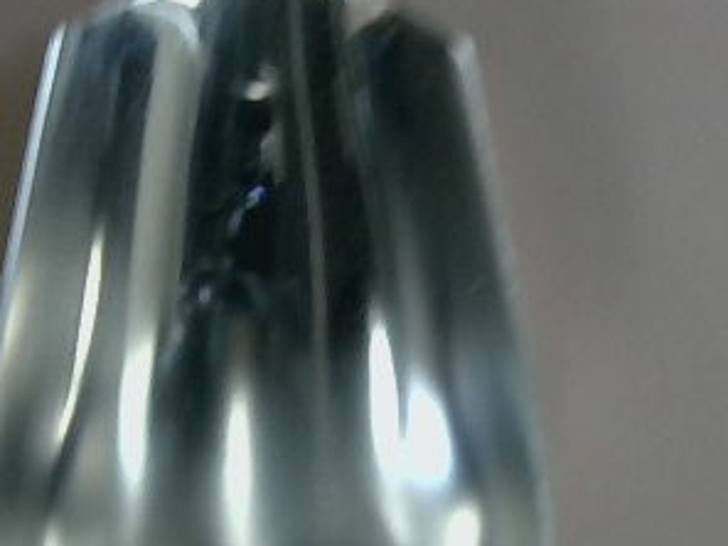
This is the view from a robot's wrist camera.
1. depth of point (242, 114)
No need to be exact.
Seen from the camera, point (242, 114) lies at a depth of 0.19 m.
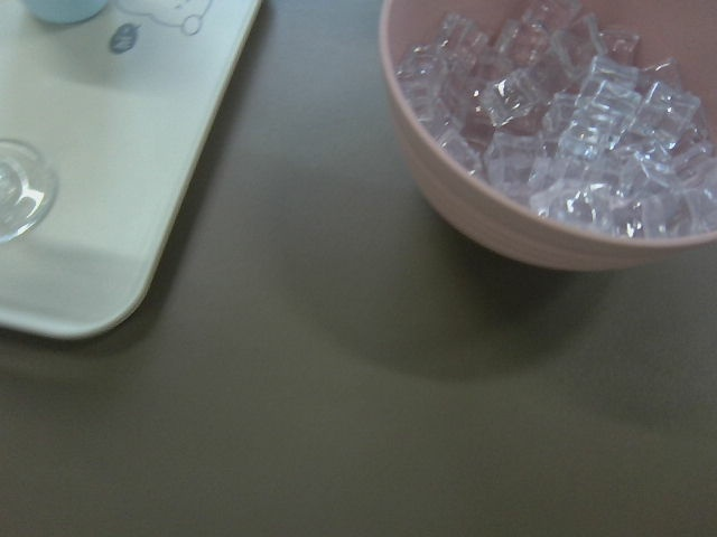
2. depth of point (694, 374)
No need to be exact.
Seen from the camera, point (694, 374) lies at a depth of 0.24 m.
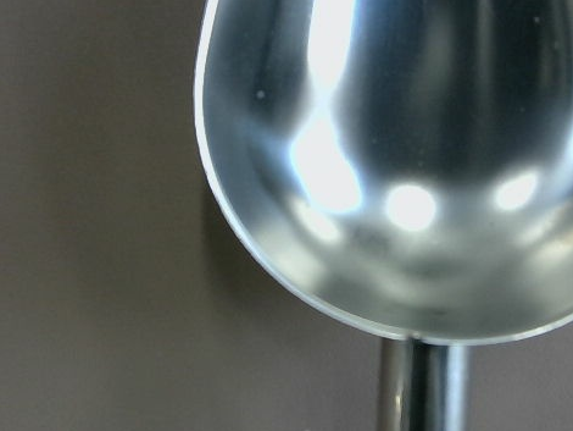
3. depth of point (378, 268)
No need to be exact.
Seen from the camera, point (378, 268) lies at a depth of 0.13 m.
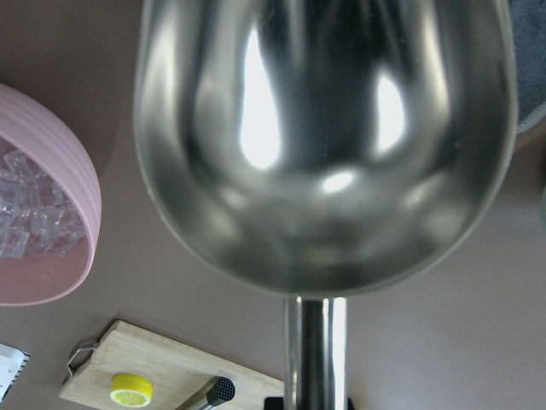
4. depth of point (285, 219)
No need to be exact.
Seen from the camera, point (285, 219) lies at a depth of 0.15 m.
